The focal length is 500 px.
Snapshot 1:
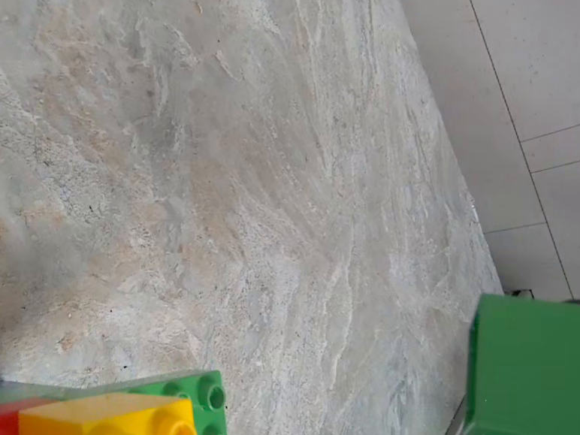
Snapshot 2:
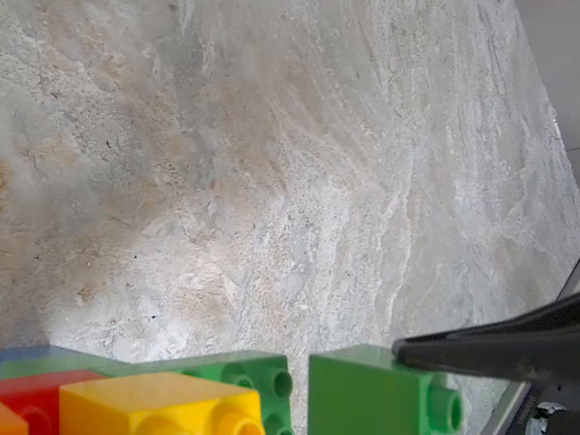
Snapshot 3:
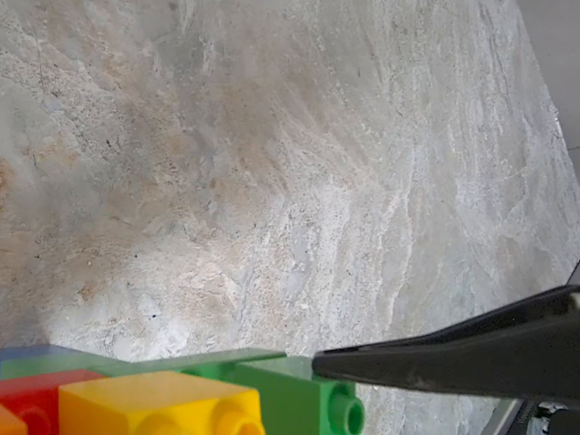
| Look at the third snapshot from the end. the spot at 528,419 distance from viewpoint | 14 cm |
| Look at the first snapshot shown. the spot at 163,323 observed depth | 28 cm |
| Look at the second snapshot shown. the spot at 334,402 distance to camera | 14 cm |
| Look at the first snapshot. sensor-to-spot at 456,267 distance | 61 cm |
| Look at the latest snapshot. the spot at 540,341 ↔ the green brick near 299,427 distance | 6 cm |
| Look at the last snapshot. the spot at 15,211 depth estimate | 19 cm |
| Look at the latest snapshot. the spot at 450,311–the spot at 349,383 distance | 31 cm |
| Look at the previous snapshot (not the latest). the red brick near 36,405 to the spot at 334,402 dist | 8 cm |
